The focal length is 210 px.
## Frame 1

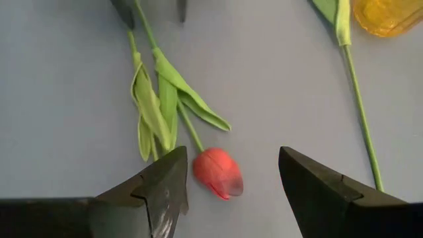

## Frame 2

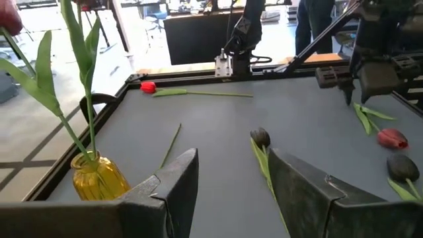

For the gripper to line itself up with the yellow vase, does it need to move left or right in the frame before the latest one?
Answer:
right
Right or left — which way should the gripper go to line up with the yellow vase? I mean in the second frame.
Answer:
left
